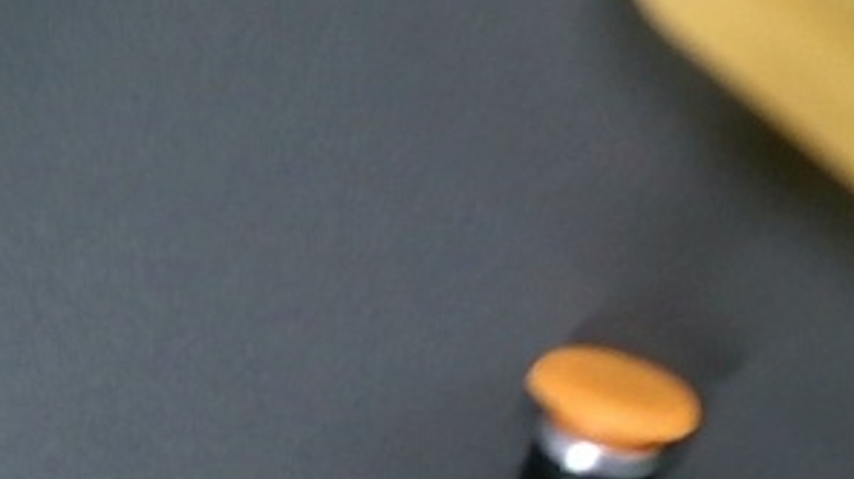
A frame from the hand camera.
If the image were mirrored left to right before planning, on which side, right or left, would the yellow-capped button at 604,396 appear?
left
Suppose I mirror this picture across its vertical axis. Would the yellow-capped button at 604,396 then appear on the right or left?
left
